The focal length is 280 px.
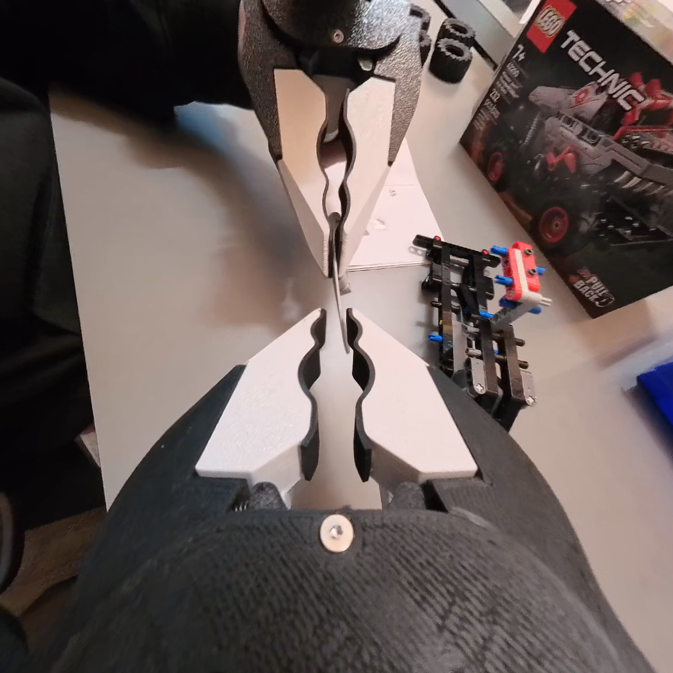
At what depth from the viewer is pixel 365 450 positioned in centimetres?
7.1

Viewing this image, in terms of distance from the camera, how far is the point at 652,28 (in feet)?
0.71

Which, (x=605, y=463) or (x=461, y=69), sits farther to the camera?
(x=461, y=69)

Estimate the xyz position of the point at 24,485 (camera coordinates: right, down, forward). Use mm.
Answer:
(-294, 140, 266)

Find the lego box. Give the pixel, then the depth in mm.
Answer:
[582,145], 249 mm

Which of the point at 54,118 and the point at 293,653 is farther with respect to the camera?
the point at 54,118

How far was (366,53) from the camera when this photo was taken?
0.14m

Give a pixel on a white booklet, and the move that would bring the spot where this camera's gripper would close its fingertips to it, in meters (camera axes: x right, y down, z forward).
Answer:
(393,225), offset (0.057, -0.096, 0.130)

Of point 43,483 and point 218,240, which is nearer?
point 218,240

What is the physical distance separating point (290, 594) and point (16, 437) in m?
0.32

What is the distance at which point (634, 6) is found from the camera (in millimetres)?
227

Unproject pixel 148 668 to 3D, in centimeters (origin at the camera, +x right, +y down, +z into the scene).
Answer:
(-2.4, 4.3, 3.7)

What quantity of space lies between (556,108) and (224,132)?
0.32 metres

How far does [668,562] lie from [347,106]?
378 mm

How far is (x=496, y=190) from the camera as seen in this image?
0.33m

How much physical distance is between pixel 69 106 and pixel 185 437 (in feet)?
1.23

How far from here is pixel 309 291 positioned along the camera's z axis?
0.24 meters

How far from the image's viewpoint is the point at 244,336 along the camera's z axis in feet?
0.70

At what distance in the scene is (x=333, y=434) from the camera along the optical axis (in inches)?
7.88
